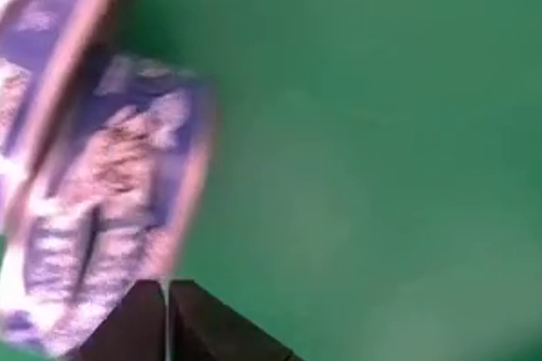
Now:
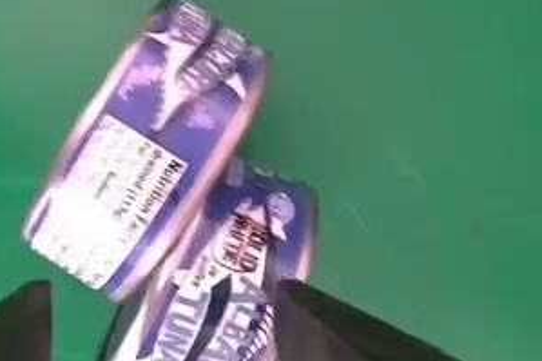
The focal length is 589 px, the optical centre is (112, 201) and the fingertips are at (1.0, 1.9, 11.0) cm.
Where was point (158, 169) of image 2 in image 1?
out of view
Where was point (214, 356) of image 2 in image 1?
[94, 291]
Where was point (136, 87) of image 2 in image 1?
out of view
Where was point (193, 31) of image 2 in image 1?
out of view
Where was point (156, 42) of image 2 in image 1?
out of view
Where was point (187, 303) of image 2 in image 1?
[58, 236]
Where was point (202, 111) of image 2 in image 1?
[35, 9]
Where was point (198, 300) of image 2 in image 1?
[73, 229]
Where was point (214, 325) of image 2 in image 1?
[89, 258]
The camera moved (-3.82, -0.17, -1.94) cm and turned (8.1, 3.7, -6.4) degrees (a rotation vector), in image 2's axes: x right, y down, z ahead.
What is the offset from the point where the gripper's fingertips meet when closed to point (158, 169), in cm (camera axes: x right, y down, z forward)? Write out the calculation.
Same point in image 1: out of view, so can't triangulate
Depth by eye: about 13.0 cm
Right of the camera = (x - centre x) * depth / focal length = (158 - 112) * 13.0 / 589 = 1.0 cm
Down from the camera = (y - centre y) * depth / focal length = (169 - 201) * 13.0 / 589 = -0.7 cm
Offset = (right, down, depth) - fingertips = (1.0, -0.7, 13.0) - (1.0, 1.9, 11.0) = (0.0, -2.6, 2.0) cm
Between the fingers? no
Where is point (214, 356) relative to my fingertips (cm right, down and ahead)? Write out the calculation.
Same point in image 1: (94, 291)
Lens distortion: small
Corrected for the turn = (94, 291) rotated by (-8.1, -3.7, 6.4) degrees = (40, 374)
Parallax in x = 40 - 214 = -174 px
Pixels from centre = 40 - 112 = -72 px
Depth = (focal length * move right - pixels from centre * move ahead) / parallax = (589 * (-3.82) - (-72) * (-1.94)) / (-174) = (-2249.98 - 139.68) / (-174) = -2389.66 / (-174) = 13.7 cm
Right of the camera = (x - centre x) * depth / focal length = (214 - 112) * 13.7 / 589 = 2.4 cm
Down from the camera = (y - centre y) * depth / focal length = (356 - 201) * 13.7 / 589 = 3.6 cm
Offset = (right, down, depth) - fingertips = (2.4, 3.6, 13.7) - (1.0, 1.9, 11.0) = (1.4, 1.7, 2.7) cm
Between the fingers? no
